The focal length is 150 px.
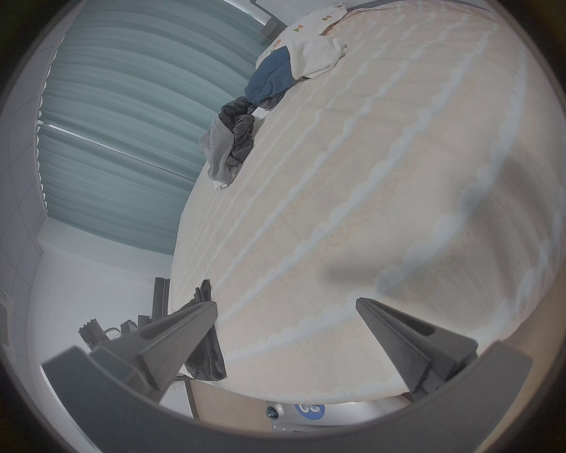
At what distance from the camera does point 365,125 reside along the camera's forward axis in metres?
0.142

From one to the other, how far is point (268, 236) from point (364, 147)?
168mm

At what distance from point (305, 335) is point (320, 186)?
0.529 ft

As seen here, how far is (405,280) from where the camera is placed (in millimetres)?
87

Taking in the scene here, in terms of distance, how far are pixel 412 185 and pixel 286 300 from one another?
16.7 cm

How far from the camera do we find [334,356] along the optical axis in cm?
10.5

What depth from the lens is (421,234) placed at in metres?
0.087

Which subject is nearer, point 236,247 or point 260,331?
point 260,331

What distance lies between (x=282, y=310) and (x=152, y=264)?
9.449ft

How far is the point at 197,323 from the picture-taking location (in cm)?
6.8

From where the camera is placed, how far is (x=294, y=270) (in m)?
0.169

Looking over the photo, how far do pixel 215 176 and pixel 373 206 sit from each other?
0.396m

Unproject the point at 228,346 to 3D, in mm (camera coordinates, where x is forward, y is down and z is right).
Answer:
(224, 216, -98)

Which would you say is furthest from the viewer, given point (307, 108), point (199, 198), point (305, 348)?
point (199, 198)

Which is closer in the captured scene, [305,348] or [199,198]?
[305,348]

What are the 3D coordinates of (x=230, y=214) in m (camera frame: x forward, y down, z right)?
(0.352, -0.029, -0.124)

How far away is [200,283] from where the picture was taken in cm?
41.1

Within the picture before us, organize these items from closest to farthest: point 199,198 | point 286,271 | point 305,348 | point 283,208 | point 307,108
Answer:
point 305,348 → point 286,271 → point 283,208 → point 307,108 → point 199,198

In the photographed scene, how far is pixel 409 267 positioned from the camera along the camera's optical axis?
0.288ft

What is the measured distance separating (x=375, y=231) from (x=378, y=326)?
7.6 cm

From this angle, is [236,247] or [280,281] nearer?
[280,281]

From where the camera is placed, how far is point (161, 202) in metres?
1.610

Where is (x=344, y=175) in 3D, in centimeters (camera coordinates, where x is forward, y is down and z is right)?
(15.2, -5.5, 6.6)
